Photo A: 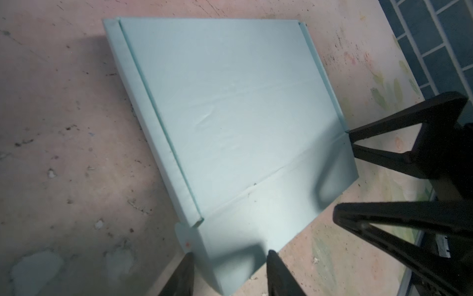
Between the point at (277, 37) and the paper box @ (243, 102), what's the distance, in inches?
Estimated: 2.8 inches.

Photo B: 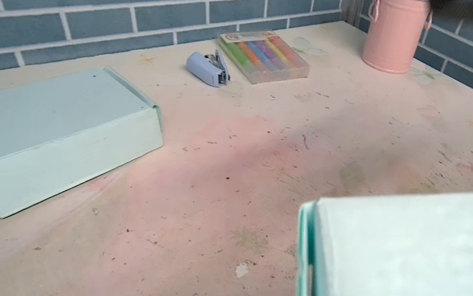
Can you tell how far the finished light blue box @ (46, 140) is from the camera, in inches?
Looks like 13.1 inches.

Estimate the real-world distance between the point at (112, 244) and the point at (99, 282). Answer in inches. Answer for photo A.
About 0.7 inches.

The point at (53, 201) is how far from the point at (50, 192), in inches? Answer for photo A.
It's about 0.2 inches.

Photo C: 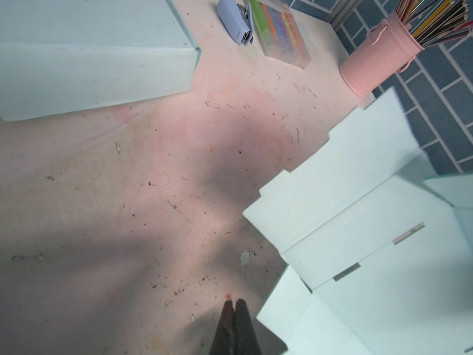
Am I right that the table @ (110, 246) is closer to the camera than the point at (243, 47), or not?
yes

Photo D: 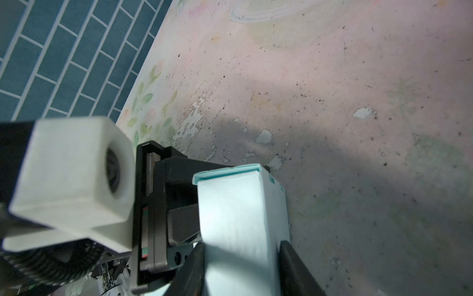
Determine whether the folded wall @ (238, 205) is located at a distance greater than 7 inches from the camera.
no

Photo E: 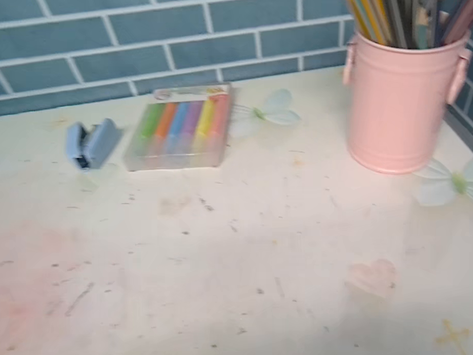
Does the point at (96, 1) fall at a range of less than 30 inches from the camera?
yes

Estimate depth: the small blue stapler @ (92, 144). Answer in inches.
Maybe 15.9 inches.

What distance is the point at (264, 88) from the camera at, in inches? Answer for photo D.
It's roughly 9.0 inches from the lens.

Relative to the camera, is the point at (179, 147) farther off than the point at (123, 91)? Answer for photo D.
no

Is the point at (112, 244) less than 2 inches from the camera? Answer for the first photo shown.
no

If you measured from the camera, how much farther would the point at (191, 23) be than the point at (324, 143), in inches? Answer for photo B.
Looks like 9.5 inches.

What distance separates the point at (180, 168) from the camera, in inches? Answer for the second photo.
I'd say 14.7 inches.

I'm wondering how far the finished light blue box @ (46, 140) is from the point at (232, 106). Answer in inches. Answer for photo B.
About 8.4 inches, straight-line.

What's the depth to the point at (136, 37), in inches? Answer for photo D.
20.3 inches from the camera.

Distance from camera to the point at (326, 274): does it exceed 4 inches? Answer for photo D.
yes

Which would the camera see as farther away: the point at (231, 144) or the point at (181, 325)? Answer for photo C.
It's the point at (231, 144).

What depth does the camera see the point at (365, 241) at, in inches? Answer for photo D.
The depth is 5.3 inches.

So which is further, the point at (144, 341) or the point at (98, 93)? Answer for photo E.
The point at (98, 93) is farther.

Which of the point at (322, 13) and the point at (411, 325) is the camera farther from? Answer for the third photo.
Farther: the point at (322, 13)

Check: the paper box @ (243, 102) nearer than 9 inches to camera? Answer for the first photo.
yes

